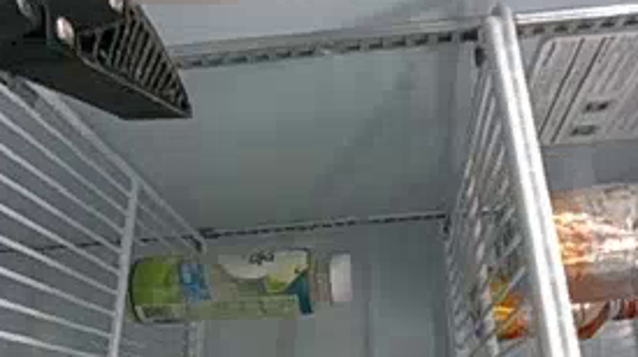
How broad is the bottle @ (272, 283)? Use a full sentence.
A gripper closing on the bottle @ (272, 283) needs an opening of about 5.0 cm.
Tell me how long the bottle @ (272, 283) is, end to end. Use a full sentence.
In real life, the bottle @ (272, 283) is about 17.0 cm long.
